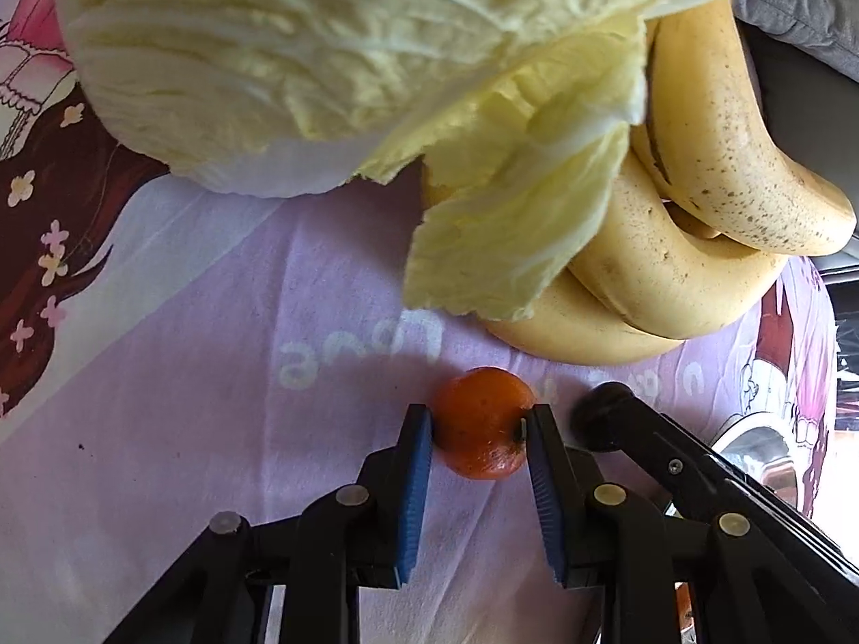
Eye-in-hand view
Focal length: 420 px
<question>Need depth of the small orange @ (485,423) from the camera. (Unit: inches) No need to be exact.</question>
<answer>4 inches</answer>
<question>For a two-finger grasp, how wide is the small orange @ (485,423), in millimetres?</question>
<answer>25 millimetres</answer>
